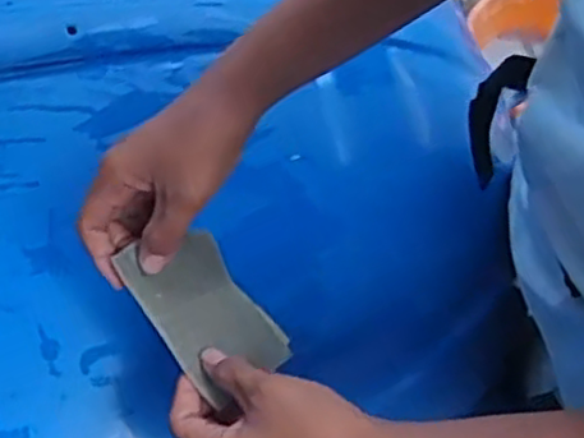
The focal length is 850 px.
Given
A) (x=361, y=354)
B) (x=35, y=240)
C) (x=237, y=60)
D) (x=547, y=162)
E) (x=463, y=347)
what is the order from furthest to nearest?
(x=463, y=347), (x=361, y=354), (x=35, y=240), (x=237, y=60), (x=547, y=162)

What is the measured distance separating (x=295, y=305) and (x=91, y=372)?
0.16 meters

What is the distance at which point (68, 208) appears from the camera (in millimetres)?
623

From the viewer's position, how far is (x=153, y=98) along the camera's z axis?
0.67 m

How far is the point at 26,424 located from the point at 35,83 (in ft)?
0.81

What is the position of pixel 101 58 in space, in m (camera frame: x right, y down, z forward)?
(-0.147, -0.124, 0.667)

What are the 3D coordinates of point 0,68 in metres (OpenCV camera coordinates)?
(-0.215, -0.111, 0.641)

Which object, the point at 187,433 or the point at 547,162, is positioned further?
the point at 187,433

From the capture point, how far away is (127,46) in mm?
677

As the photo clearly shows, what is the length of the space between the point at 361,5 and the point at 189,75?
0.22 metres

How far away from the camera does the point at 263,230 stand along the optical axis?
0.66 meters

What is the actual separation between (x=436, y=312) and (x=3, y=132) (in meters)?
0.39

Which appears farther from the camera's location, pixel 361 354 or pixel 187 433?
pixel 361 354

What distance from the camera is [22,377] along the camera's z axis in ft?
1.93

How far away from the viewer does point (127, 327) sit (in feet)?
2.03

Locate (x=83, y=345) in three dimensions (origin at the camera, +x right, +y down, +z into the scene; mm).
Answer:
(-146, 89, 606)

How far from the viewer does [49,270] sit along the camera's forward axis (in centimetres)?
61.1

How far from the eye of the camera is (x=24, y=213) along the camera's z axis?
0.61 metres

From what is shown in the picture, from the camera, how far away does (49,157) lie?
631mm

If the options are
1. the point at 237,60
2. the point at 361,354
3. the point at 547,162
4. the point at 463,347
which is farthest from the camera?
the point at 463,347

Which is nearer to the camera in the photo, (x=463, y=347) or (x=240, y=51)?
(x=240, y=51)

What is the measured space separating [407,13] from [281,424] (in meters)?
0.25

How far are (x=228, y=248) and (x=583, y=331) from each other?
0.867 feet
